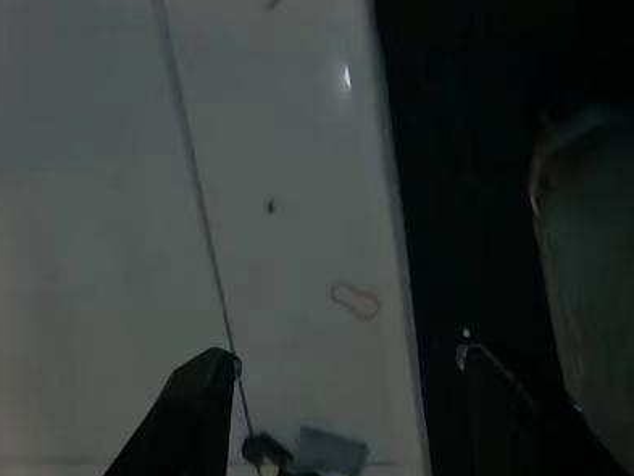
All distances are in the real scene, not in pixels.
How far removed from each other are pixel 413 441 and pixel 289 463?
14.4 centimetres

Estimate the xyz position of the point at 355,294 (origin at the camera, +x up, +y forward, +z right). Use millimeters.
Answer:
(-57, 660, 40)

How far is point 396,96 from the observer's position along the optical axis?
58.9 cm

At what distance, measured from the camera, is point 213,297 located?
0.699 meters

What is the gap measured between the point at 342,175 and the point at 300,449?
32.0 cm

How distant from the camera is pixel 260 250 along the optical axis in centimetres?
66.9

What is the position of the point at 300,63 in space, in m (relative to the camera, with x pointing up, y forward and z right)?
(0.155, 0.595, -0.014)

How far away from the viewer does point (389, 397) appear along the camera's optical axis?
0.698 metres

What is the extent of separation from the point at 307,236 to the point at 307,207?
2.9 centimetres

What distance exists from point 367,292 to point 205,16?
11.82 inches

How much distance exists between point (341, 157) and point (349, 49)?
0.096m

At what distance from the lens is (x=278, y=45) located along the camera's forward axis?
23.35 inches

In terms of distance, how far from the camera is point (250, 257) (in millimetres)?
674

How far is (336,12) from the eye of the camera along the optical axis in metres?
0.573

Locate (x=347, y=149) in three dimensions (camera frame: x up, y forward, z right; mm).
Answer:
(82, 614, 29)

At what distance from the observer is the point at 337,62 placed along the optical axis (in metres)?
0.589

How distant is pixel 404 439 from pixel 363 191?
0.945 feet

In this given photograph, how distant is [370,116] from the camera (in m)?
0.603
